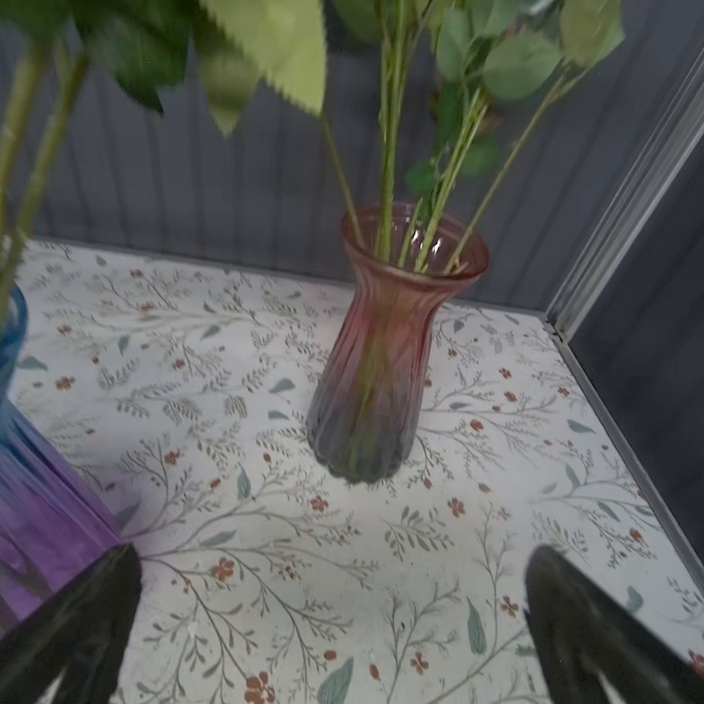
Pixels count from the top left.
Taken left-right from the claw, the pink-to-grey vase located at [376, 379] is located 4 cm right.
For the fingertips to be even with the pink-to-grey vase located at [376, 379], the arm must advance 19 cm.
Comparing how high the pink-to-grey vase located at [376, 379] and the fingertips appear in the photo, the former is higher.
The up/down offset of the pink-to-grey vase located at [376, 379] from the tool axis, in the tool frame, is 7 cm down.
